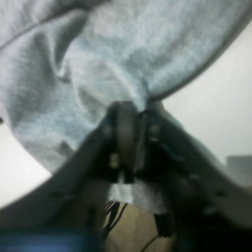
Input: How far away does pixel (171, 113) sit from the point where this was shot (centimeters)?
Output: approximately 10.1cm
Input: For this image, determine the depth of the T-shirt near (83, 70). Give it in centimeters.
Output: approximately 11.3cm
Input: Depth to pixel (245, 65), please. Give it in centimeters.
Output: approximately 8.6cm
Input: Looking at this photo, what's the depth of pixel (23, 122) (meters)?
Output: approximately 0.137m
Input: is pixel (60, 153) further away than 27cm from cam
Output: no
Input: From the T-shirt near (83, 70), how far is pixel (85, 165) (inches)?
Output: approximately 2.5in
